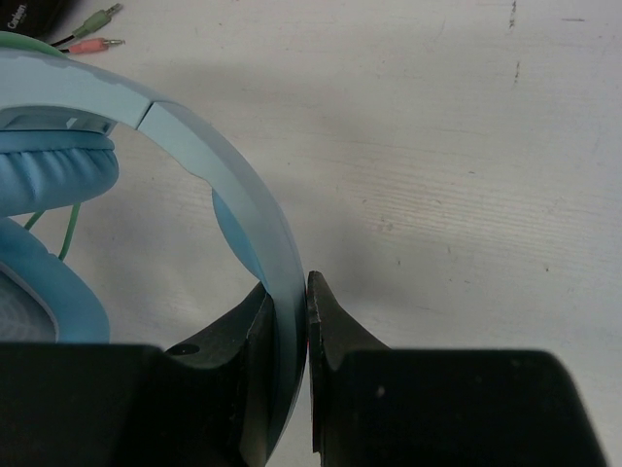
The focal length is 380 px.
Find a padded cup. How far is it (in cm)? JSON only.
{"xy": [51, 169], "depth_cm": 11.6}
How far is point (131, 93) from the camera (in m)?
0.10
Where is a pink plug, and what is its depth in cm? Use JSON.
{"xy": [100, 44], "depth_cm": 29.5}
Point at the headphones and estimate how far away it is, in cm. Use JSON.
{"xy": [63, 104], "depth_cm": 10.2}
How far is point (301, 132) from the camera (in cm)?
25.5
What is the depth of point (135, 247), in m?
0.29
